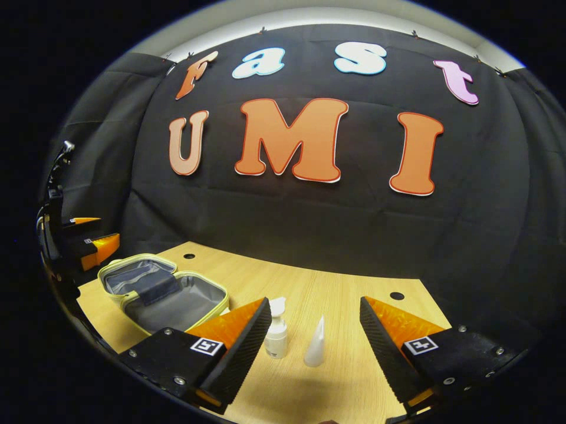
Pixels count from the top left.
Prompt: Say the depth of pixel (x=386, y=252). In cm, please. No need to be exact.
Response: 55 cm

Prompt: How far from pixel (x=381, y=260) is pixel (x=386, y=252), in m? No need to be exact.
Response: 0.04 m

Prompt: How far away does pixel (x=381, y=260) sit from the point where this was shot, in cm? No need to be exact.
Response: 57 cm

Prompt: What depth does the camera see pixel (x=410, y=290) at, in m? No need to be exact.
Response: 0.49 m

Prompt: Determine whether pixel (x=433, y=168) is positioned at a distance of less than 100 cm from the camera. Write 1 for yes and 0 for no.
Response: 1

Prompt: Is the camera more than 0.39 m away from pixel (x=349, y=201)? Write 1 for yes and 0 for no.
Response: 1

